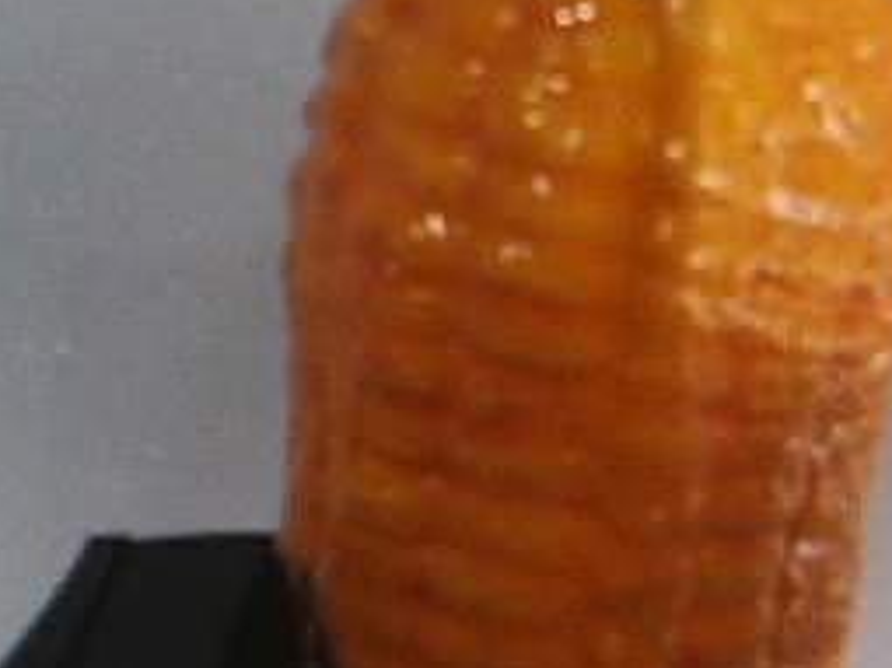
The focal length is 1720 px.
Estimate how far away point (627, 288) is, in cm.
10.7
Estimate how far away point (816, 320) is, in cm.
11.4
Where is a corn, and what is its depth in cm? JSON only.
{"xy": [589, 452], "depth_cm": 10.8}
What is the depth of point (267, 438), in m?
0.163
